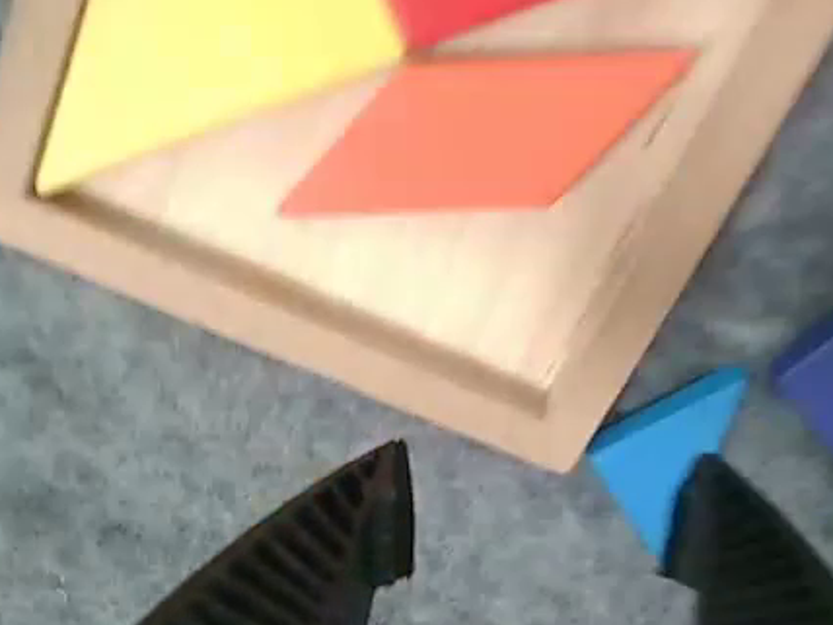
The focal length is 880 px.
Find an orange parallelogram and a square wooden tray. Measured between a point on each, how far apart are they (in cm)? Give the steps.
Orange parallelogram: at (479, 129), depth ~ 15.7 cm
Square wooden tray: at (489, 367), depth ~ 17.4 cm
Gap in the image plane ~ 4.3 cm
Depth gap = 17.4 - 15.7 = 1.7 cm
Distance = sqrt(gap in the image plane**2 + depth gap**2) = sqrt(4.3**2 + 1.7**2) = 4.6 cm
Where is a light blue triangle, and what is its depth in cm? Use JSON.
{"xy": [664, 456], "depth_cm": 17.6}
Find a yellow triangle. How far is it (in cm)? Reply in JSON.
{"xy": [218, 6], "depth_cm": 14.9}
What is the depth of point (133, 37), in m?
0.151
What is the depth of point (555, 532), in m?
0.193
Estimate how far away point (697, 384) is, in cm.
17.5
